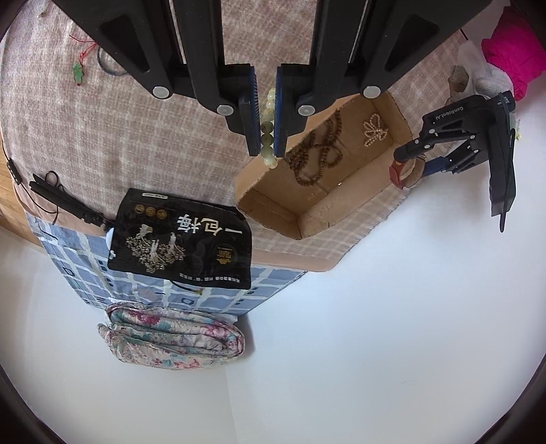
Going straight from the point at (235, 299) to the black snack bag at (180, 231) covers 0.625 meters.
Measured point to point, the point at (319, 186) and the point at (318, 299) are 0.449 meters apart.
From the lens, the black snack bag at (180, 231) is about 0.320 meters away.
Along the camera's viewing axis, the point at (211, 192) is 0.356 meters out.
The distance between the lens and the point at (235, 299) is 0.834 meters.
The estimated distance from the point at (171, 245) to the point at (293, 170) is 0.230 meters.
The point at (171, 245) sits 0.302 meters from the camera.
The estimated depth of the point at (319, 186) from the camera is 0.374 meters.
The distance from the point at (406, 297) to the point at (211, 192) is 0.486 meters.
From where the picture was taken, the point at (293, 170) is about 0.336 meters away.
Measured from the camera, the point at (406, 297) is 0.387 meters away.
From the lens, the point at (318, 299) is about 0.648 meters away.
